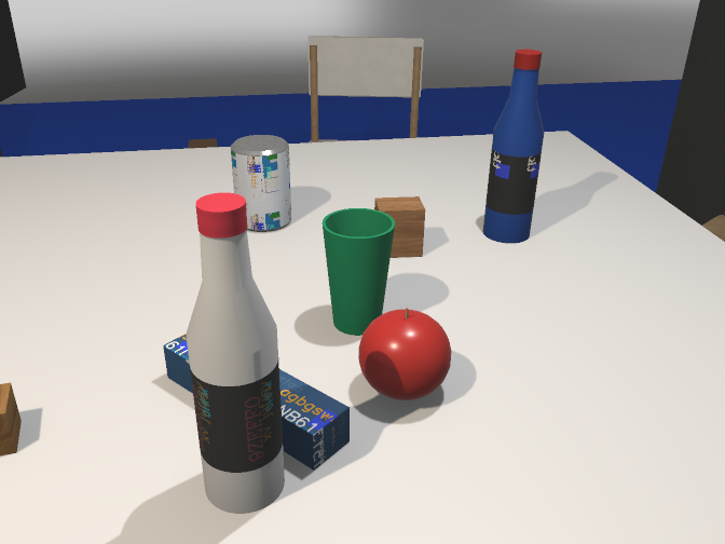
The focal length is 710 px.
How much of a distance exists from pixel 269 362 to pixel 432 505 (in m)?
0.169

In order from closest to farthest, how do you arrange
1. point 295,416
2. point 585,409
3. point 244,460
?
point 244,460 → point 295,416 → point 585,409

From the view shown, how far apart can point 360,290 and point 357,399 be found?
0.366 ft

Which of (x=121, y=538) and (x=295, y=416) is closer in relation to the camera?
(x=121, y=538)

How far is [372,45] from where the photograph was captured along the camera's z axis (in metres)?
2.585

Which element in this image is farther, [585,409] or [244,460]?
[585,409]

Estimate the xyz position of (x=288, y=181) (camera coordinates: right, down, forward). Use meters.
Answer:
(-0.096, -0.117, 0.919)

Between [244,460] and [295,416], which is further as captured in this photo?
[295,416]

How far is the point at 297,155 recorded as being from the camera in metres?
1.187

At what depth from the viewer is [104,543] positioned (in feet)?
1.597

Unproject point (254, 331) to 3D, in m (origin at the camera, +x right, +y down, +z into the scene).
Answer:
(-0.069, 0.038, 0.451)

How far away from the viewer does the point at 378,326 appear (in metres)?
0.608

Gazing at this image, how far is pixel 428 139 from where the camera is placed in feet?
4.168

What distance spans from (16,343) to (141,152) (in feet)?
1.861

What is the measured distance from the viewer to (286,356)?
26.91 inches

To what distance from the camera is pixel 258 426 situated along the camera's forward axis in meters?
0.481

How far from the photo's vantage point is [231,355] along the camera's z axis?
1.465ft

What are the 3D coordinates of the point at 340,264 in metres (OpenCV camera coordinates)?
(-0.021, -0.007, 0.676)

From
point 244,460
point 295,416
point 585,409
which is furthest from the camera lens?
point 585,409

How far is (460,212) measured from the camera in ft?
3.255

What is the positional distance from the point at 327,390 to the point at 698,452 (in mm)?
310

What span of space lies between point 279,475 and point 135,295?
1.129 feet

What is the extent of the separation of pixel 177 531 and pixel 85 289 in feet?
1.244
